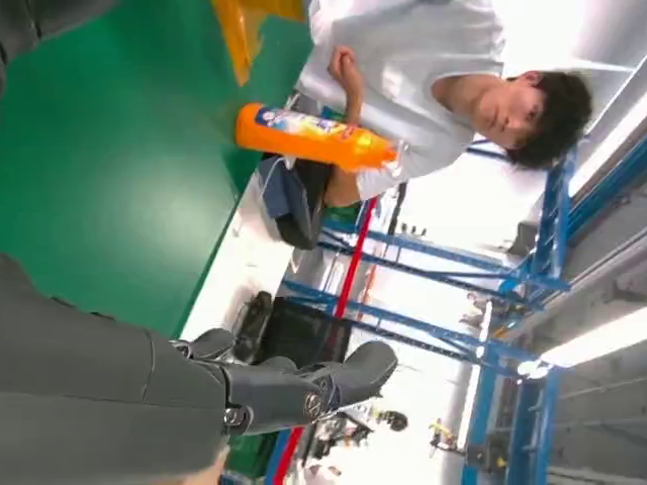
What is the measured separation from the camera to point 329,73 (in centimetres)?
103.3

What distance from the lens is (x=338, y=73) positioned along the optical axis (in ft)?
3.314

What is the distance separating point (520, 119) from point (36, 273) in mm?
911

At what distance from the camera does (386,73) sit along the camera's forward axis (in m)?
1.057

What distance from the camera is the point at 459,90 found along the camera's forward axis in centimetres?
100.4

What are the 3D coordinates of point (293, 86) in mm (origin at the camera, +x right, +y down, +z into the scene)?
(-70, -355, 991)

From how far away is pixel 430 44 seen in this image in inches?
39.82

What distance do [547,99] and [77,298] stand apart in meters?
0.926

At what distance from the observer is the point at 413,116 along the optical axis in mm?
1103

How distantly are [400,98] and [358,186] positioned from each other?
257 mm

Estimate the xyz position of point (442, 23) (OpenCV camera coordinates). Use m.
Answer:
(0.260, -0.484, 0.987)

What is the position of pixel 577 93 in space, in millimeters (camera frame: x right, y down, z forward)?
(503, -297, 909)

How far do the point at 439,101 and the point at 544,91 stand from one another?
0.733 feet

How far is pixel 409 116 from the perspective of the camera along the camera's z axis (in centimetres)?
110.5

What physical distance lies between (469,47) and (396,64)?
160 millimetres

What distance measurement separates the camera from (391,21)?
3.312 ft

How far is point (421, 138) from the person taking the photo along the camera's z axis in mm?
1131
